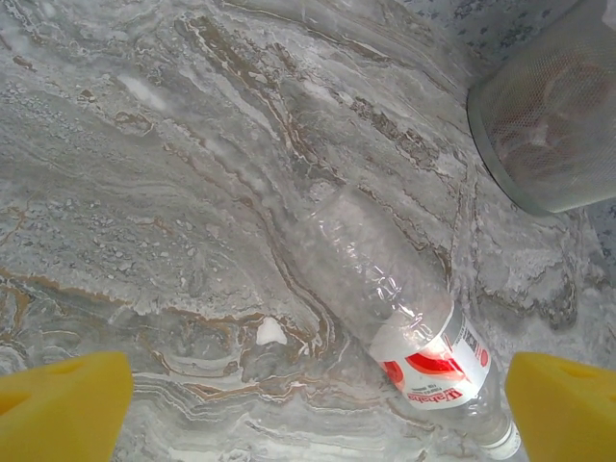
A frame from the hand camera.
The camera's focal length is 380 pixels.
Out of pixel (248,76) and pixel (388,279), which is closer in? pixel (388,279)
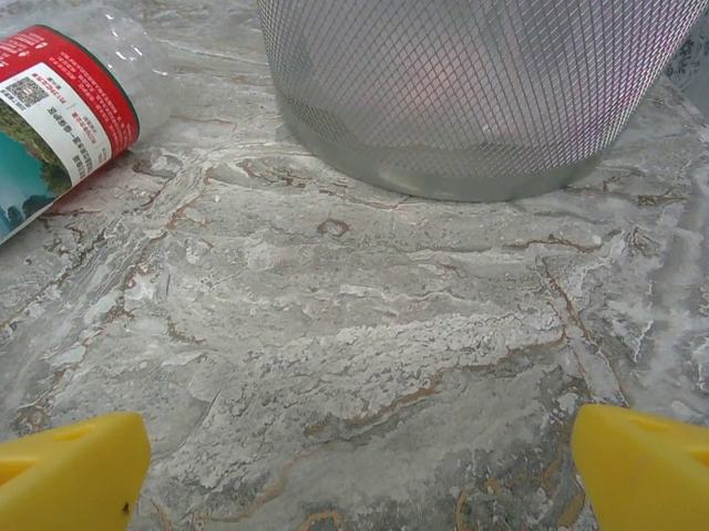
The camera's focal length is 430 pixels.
Out of pixel (676,257) and pixel (469,127), which is closer in? pixel (469,127)
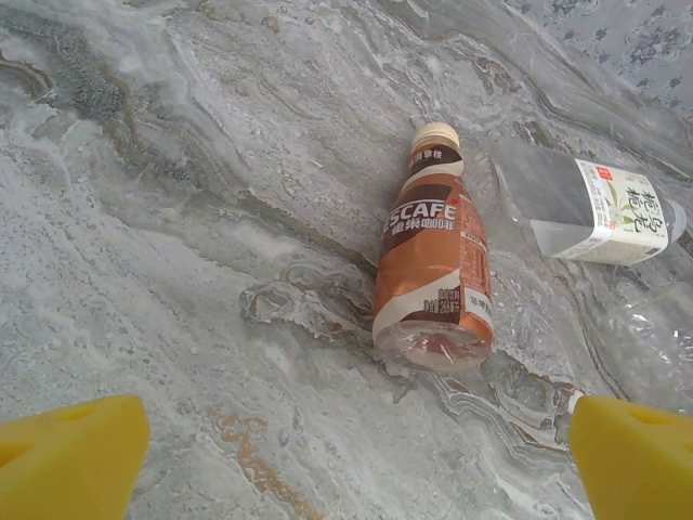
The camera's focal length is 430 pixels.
Out of pixel (64,91) and pixel (619,23), which is closer in? pixel (64,91)
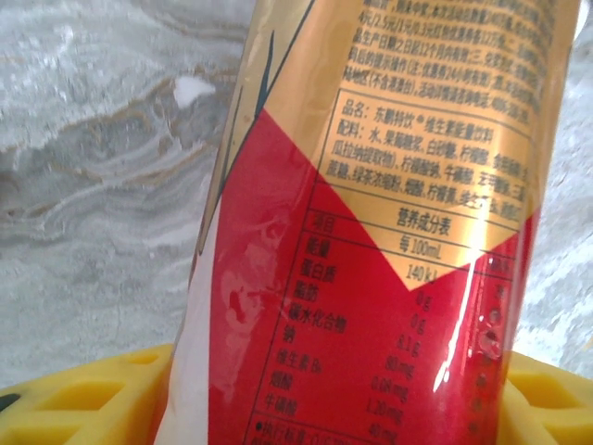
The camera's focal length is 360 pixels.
Out of pixel (424,115) and pixel (104,307), which is closer in? pixel (424,115)
